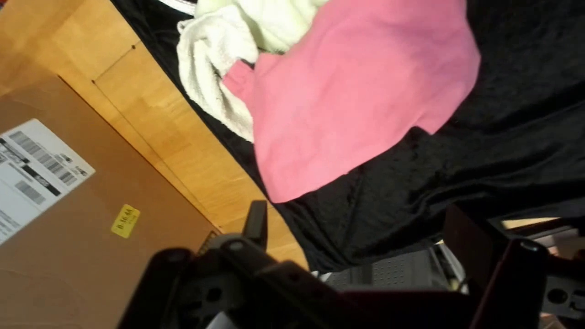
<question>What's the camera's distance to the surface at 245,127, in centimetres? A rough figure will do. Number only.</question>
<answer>42</answer>
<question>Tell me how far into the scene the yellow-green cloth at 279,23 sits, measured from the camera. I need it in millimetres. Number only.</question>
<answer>312</answer>
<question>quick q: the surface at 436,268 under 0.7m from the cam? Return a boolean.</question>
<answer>false</answer>
